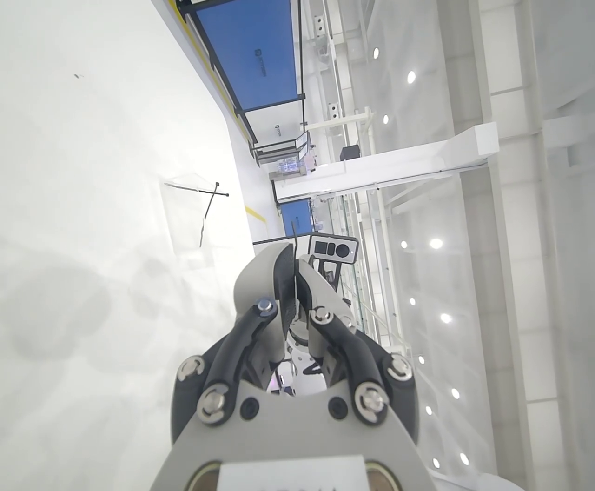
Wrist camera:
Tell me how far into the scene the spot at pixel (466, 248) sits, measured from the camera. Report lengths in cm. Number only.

288.5

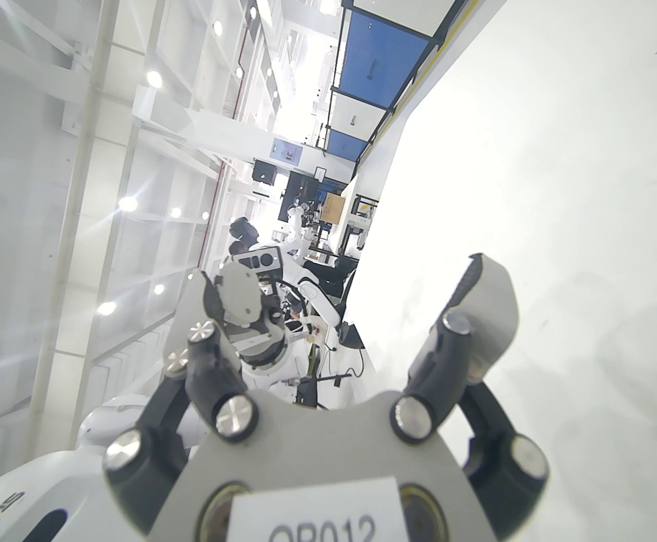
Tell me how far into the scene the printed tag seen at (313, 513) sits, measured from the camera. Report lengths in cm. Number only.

4.3

